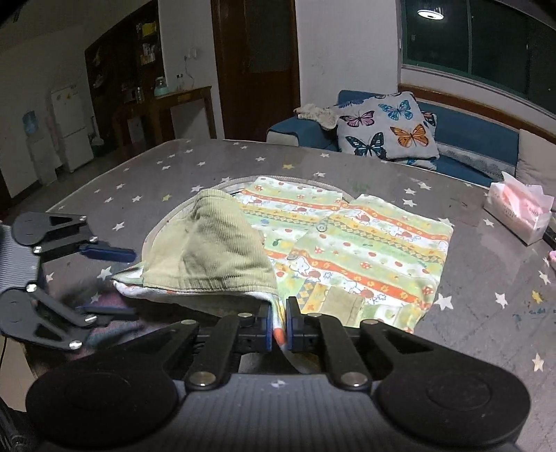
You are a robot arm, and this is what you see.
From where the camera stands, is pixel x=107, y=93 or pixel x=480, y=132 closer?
pixel x=480, y=132
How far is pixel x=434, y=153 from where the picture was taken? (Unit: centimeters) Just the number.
125
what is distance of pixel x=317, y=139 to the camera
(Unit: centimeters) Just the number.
143
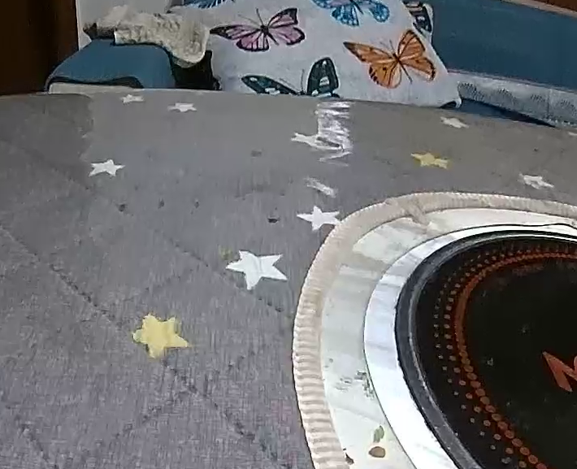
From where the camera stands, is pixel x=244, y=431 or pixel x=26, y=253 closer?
pixel x=244, y=431
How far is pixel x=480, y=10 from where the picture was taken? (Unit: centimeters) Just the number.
170
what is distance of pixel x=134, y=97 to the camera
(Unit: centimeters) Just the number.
48
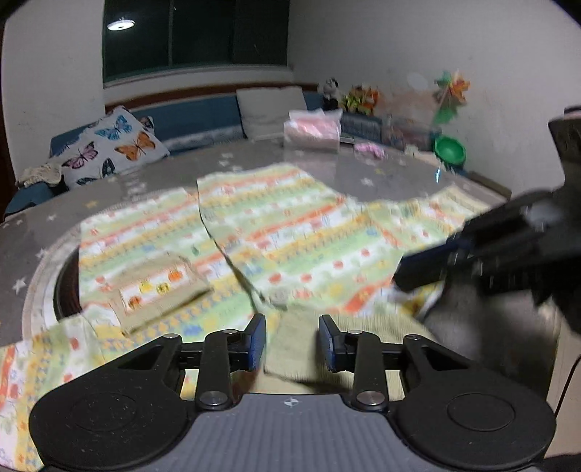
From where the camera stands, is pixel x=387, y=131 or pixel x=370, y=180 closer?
pixel x=370, y=180
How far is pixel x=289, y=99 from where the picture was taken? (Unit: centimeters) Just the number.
189
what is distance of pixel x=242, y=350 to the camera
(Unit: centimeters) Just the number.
10
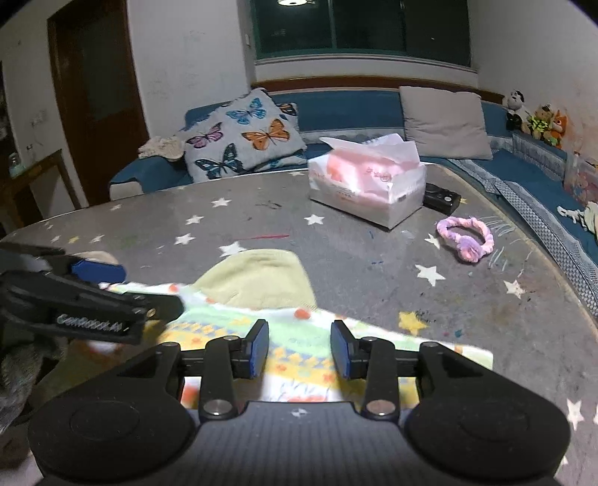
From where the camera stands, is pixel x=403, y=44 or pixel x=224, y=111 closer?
pixel x=224, y=111
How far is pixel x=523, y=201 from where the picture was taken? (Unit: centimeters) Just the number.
93
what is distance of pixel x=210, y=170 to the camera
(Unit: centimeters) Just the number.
128
